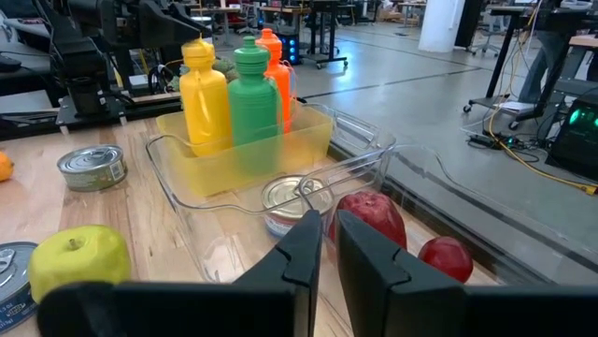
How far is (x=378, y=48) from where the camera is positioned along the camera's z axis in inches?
240.45

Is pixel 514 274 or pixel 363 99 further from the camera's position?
pixel 363 99

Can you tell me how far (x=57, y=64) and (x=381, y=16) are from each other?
7257 millimetres

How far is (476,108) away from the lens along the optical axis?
332.0 cm

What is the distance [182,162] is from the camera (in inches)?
16.27

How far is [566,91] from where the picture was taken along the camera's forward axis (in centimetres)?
223.0

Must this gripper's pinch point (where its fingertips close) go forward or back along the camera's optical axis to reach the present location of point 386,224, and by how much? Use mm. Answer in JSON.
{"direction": "forward", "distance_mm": 150}

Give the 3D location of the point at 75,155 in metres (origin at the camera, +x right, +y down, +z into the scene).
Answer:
(-0.341, -0.022, 0.458)

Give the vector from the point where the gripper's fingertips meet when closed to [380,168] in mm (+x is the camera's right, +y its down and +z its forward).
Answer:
(79, -21, 225)

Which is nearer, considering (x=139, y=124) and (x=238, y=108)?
(x=238, y=108)

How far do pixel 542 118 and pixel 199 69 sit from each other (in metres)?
3.263

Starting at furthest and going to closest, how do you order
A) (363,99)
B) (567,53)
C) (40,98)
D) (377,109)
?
1. (363,99)
2. (377,109)
3. (567,53)
4. (40,98)

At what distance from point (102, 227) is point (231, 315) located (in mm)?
309

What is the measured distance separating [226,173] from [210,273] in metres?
0.154

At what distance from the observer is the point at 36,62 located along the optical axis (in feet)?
2.841

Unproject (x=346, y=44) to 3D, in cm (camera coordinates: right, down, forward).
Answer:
(96.0, -257.3, 620.3)

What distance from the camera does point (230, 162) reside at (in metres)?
0.424

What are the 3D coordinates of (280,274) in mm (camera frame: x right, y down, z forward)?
(-4, 21, 61)

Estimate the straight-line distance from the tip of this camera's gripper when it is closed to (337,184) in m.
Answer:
0.203

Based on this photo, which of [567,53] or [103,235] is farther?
[567,53]

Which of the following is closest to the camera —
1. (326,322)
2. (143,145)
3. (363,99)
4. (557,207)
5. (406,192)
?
(326,322)

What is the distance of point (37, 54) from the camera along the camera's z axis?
943 mm

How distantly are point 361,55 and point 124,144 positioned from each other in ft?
18.591

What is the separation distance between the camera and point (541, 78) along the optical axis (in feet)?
9.094

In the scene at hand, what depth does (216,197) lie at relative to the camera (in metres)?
0.432

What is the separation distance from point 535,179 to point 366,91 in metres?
2.201

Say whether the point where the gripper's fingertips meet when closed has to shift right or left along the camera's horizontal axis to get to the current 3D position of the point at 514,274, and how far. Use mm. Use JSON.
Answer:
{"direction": "right", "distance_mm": 206}
